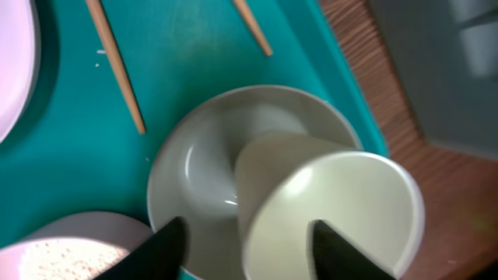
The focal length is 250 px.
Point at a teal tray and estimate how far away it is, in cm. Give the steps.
Location: (76, 155)
Edges: (17, 124), (347, 67)
Size in the image = √((347 - 17)² + (124 - 67)²) = 335 px
Physical size ≈ 20.5 cm
Distance from the camera = focal length × physical size / size in the image = 250 × 20.5 / 335 = 15.3 cm
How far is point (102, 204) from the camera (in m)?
0.169
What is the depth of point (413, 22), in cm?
14.9
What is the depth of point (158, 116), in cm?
16.2
